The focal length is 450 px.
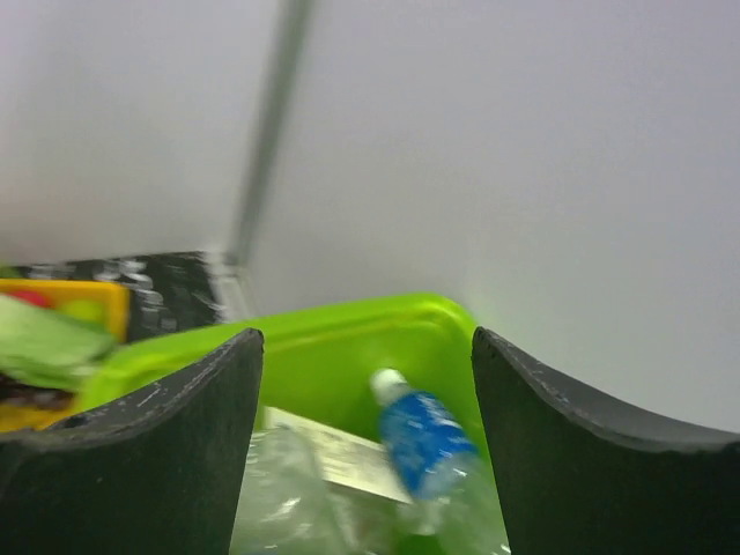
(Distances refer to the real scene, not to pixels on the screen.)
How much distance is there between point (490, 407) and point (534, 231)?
0.257m

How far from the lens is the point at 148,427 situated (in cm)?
7.2

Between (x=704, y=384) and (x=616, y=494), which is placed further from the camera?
(x=704, y=384)

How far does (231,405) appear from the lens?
0.371 ft

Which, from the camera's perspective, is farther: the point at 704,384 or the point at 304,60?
the point at 304,60

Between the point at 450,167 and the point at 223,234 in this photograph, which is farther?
the point at 223,234

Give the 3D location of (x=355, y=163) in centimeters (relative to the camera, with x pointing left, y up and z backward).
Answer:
(2.2, 13.9, -53.1)

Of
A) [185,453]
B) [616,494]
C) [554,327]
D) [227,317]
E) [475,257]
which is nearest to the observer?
[616,494]

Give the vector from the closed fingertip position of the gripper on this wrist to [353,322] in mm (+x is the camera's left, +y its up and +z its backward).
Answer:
(15, -12, -210)

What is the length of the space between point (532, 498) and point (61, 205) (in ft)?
2.435

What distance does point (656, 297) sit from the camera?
290mm

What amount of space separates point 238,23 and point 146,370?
46.9 centimetres

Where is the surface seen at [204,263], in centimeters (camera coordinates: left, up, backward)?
(30.6, 3.5, -81.0)

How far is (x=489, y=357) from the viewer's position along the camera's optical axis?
0.414ft

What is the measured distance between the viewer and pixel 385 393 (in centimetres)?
41.9

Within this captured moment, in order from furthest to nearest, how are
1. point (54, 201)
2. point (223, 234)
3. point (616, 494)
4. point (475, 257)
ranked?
point (223, 234)
point (54, 201)
point (475, 257)
point (616, 494)

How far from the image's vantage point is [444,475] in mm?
361

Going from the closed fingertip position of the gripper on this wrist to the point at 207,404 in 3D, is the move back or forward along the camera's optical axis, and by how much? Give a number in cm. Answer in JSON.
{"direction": "back", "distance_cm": 5.3}

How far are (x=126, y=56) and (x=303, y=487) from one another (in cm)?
52.7

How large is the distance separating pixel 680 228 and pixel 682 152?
0.046m

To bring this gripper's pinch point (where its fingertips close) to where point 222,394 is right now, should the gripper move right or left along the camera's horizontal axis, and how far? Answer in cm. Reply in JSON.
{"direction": "left", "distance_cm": 3.4}

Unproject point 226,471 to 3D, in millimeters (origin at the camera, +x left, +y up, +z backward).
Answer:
(36, -46, -109)

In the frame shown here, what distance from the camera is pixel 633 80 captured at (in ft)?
0.933

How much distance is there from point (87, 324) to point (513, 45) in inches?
21.36

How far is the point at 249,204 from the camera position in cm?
77.6

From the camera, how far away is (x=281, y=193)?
27.37 inches

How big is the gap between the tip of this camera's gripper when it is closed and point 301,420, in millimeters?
231
